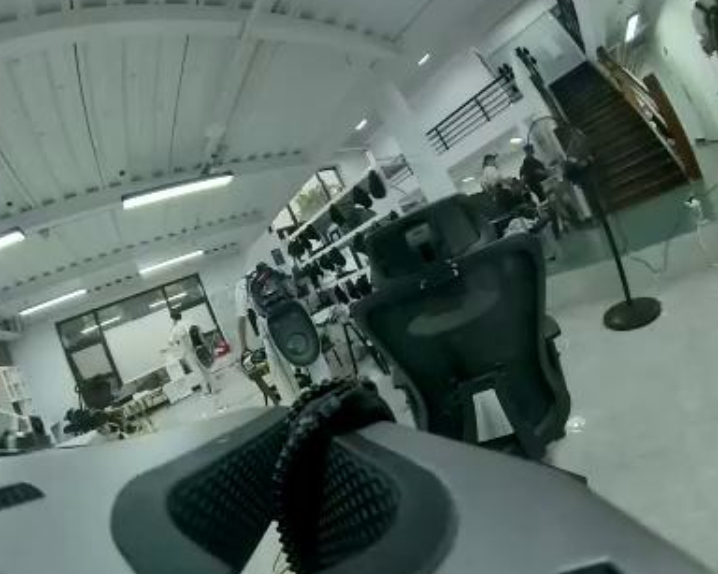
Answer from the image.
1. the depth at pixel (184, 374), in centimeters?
498.8 centimeters
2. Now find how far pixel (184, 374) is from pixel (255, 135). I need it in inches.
191.8 inches
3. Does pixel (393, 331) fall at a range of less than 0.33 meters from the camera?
no
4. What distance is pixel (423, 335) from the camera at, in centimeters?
81.9 centimeters
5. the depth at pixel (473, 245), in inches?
28.1 inches
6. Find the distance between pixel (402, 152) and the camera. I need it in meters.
2.797 meters
